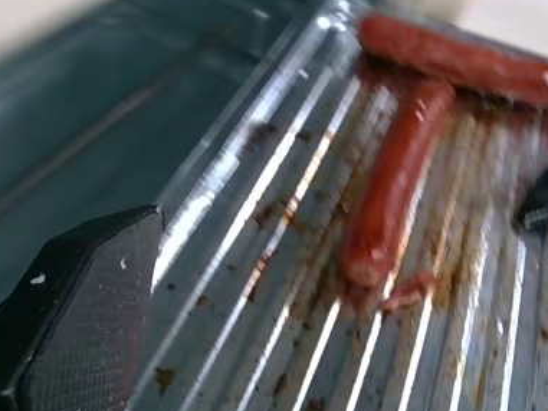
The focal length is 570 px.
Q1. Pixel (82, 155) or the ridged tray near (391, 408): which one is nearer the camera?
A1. the ridged tray near (391, 408)

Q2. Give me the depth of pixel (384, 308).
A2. 18.9 cm

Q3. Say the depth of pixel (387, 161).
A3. 20.7 cm

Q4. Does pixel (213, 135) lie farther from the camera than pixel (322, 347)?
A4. yes

